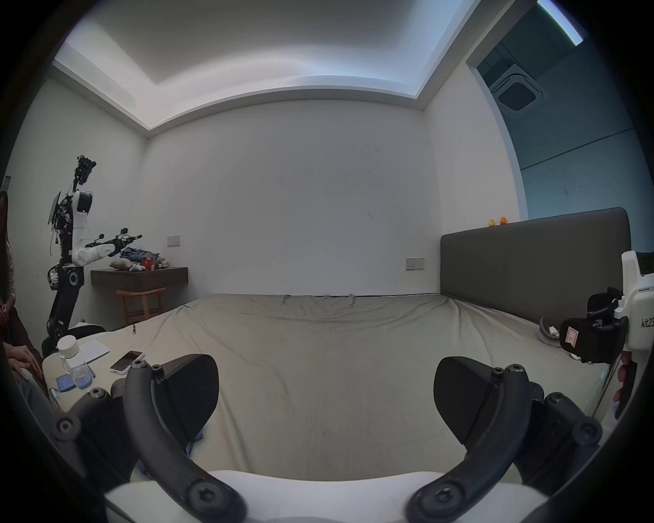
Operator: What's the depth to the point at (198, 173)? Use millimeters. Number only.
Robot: 1437
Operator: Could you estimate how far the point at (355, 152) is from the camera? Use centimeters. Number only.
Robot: 146.3
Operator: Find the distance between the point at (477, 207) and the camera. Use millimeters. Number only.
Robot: 1036
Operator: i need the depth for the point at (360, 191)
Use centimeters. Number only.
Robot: 147.5
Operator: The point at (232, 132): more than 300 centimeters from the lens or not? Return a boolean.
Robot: False
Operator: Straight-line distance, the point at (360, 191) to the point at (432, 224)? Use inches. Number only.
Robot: 26.7
